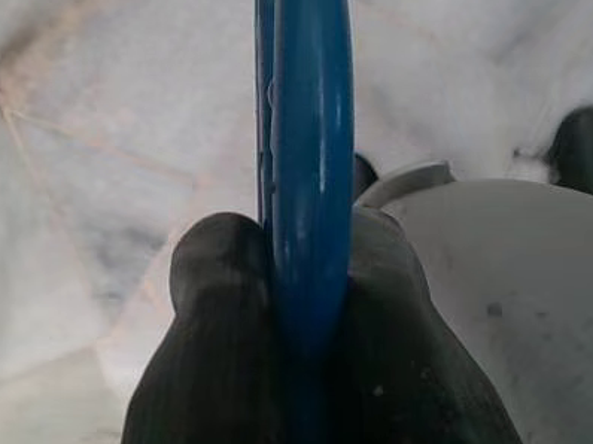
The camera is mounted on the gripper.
Q1. Could you tell me how far apart the point at (549, 11) and the point at (189, 32) really are?
[A] 225 mm
[B] 342 mm
[C] 519 mm
A1. [B]

Q2. Please estimate how far the point at (514, 27) lies from the point at (407, 119).
[A] 287 mm
[B] 194 mm
[C] 426 mm
[D] 131 mm
A2. [D]

Q3. how far apart the point at (136, 67) and the point at (121, 376)
[A] 710 mm
[B] 326 mm
A3. [B]

Q4. What distance separates the point at (189, 32) from the camera?
[A] 2727 mm
[B] 577 mm
[C] 5928 mm
[D] 1254 mm
A4. [B]

Q5. What's the distance from my viewpoint to the point at (407, 119)?
[A] 187 mm
[B] 595 mm
[C] 333 mm
A5. [B]

Q6. I need to know if the point at (121, 376) is closer than 1200 mm to the camera.
[A] No
[B] Yes
A6. [B]

